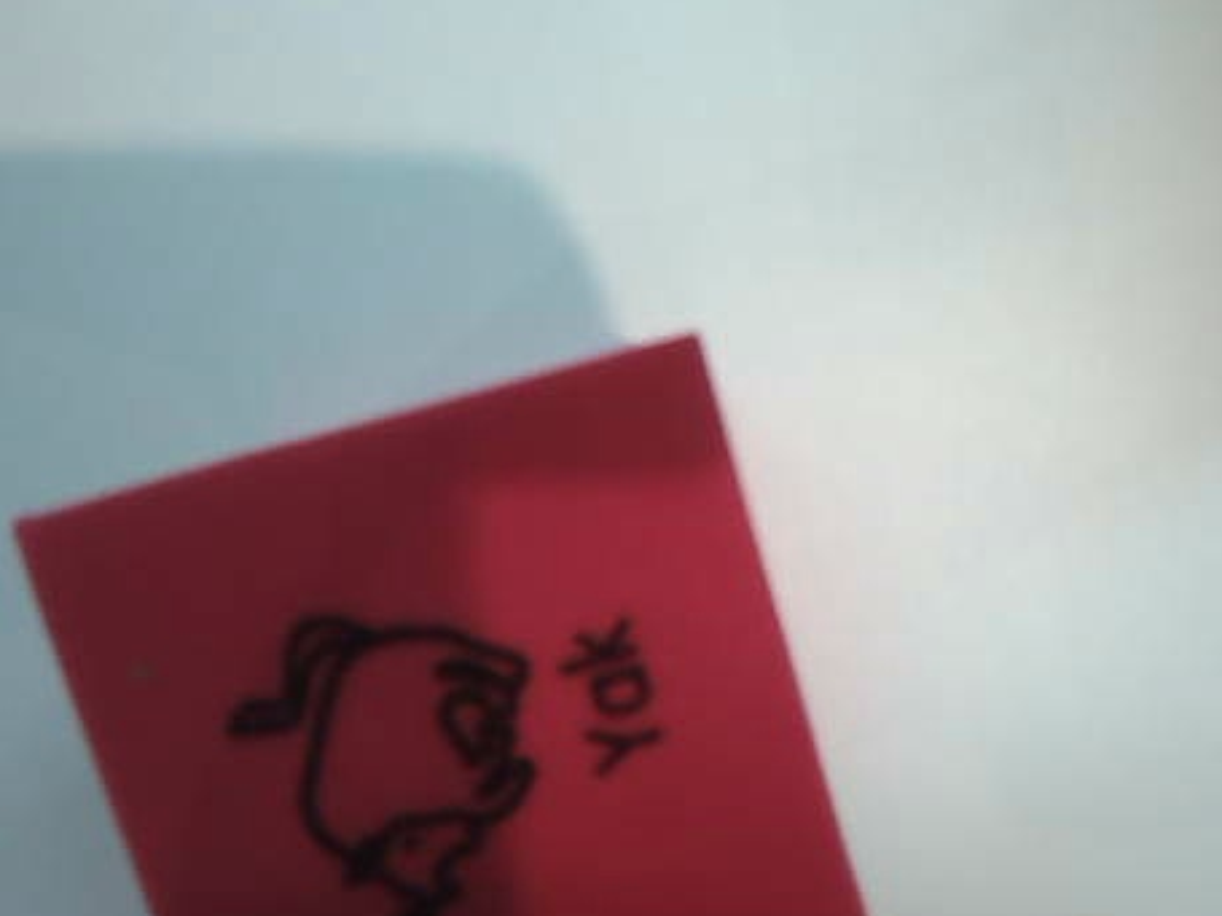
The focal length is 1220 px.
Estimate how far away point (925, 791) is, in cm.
14.6
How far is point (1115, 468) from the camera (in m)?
0.142
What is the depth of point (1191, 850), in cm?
14.9
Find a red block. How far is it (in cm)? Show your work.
Pixel: (433, 680)
Edge pixels: (130, 842), (785, 652)
Apparent size = sqrt((785 - 130)^2 + (842 - 652)^2) = 682 px
Actual size: about 4.7 cm
Depth = focal length * actual size / apparent size = 1220 * 4.7 / 682 = 8.4 cm
